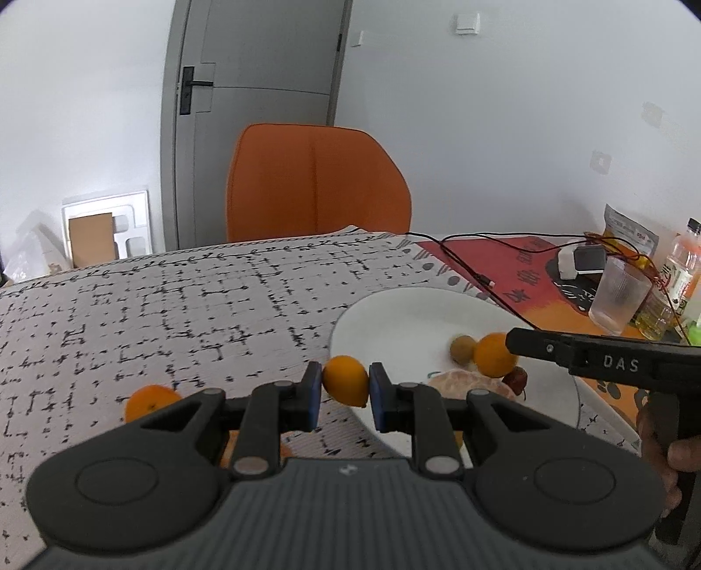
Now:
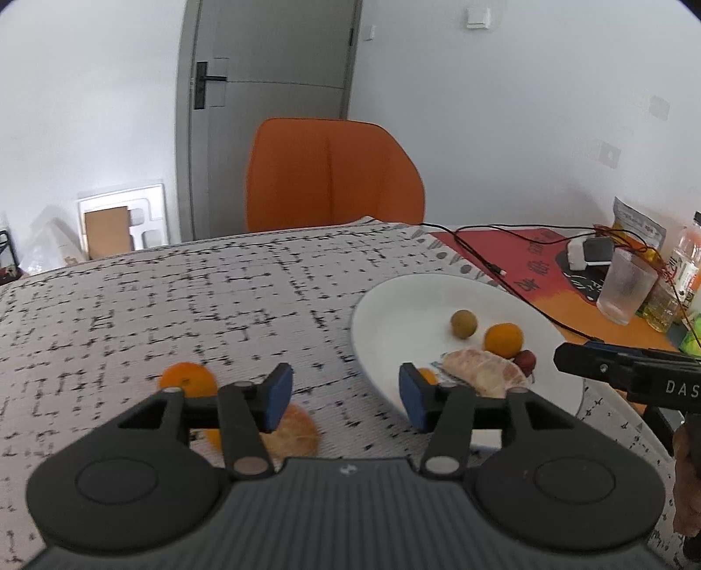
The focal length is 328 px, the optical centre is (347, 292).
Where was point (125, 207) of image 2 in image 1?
[109, 214]
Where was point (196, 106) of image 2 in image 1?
[182, 112]
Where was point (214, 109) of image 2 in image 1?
[200, 114]
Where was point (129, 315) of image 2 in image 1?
[101, 330]
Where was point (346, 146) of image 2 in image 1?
[331, 153]
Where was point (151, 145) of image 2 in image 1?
[136, 151]
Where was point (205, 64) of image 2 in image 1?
[191, 68]
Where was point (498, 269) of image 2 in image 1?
[487, 280]
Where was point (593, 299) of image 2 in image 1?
[584, 309]
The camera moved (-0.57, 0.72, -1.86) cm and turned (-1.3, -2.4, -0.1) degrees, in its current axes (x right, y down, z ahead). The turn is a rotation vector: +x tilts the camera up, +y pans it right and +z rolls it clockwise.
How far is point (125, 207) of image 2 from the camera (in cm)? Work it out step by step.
Same point in image 1: (109, 214)
Lens distortion: too large to triangulate
Depth ~ 123.2 cm
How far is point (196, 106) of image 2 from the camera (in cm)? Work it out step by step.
Same point in image 1: (182, 112)
Lens distortion: too large to triangulate
Depth ~ 120.2 cm
